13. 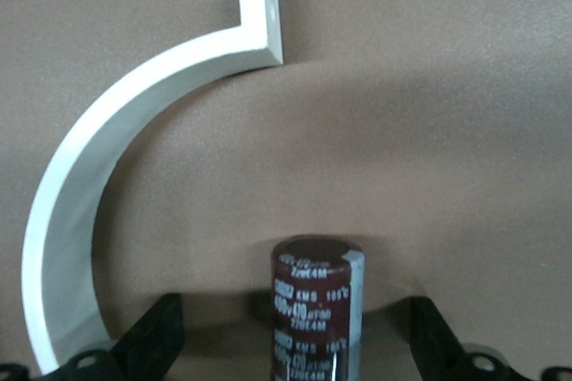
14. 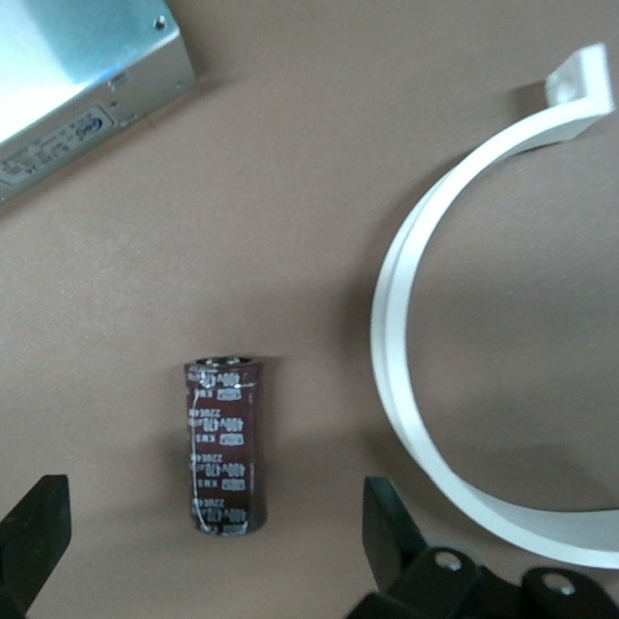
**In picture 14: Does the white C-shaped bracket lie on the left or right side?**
right

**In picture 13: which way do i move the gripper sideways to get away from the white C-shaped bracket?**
right

